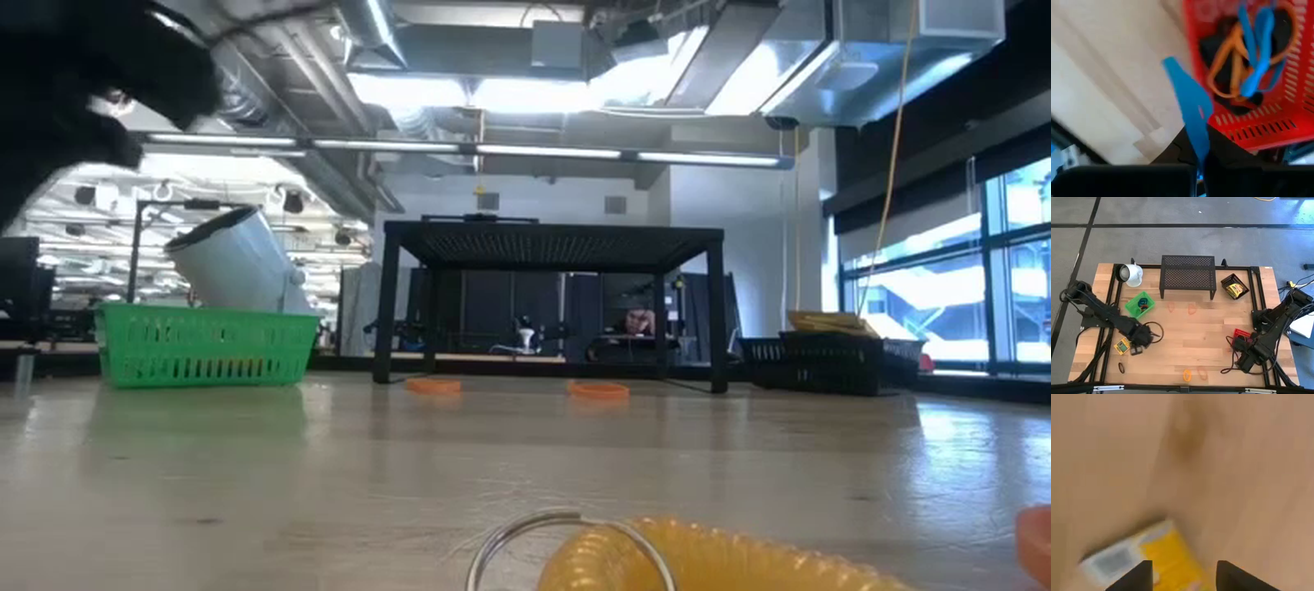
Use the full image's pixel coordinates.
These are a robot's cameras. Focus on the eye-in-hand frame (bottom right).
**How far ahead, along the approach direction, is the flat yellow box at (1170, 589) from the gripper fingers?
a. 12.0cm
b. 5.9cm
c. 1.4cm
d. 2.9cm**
b. 5.9cm

